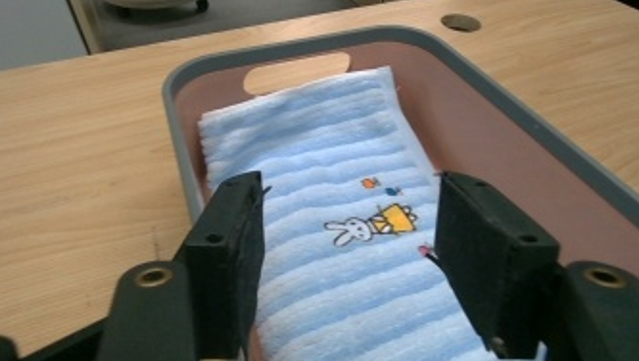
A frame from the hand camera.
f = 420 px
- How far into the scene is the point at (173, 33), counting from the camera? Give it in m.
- About 1.675 m.
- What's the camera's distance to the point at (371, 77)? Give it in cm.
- I'd say 31.8 cm.
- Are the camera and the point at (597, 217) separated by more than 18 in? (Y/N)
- N
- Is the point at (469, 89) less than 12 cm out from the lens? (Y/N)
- N
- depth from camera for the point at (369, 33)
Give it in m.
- Looks like 0.306 m.
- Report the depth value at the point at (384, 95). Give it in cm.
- 32.1 cm, roughly.
